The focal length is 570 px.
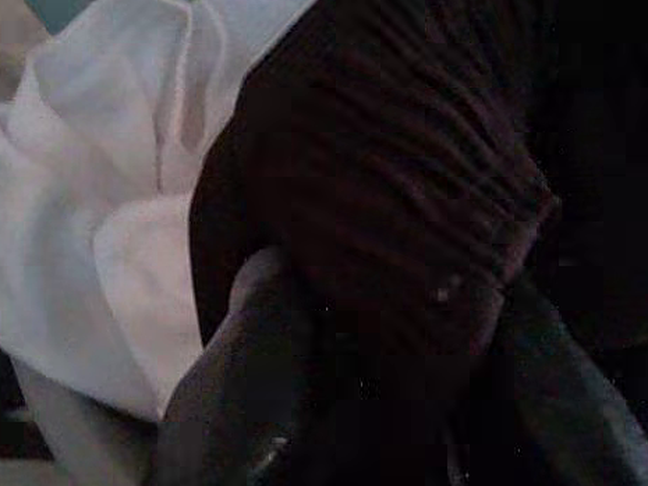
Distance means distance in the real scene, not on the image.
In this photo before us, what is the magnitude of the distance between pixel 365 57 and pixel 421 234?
0.079ft

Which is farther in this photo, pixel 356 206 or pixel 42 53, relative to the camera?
pixel 42 53

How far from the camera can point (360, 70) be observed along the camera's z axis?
7.1 cm

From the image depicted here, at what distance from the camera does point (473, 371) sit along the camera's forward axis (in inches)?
2.44

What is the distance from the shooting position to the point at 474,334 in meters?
0.061

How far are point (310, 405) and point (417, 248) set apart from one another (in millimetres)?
21

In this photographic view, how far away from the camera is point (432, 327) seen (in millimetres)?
62

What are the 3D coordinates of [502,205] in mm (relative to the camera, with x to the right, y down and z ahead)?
(20, -4, 65)

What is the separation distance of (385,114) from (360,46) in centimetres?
1.1

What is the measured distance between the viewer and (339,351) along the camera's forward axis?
0.068 meters

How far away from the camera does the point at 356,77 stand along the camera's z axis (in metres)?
0.071

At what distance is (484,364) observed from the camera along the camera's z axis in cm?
6.1

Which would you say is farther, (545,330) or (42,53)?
(42,53)

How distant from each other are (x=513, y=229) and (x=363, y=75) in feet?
0.086

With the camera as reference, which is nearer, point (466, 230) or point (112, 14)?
point (466, 230)

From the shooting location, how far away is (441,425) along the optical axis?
0.066m

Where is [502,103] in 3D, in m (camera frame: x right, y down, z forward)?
(0.023, -0.018, 0.071)

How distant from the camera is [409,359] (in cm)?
6.4

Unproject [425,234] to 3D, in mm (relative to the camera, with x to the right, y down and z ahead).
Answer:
(11, -1, 63)

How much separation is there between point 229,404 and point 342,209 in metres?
0.026

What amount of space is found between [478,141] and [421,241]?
0.014m
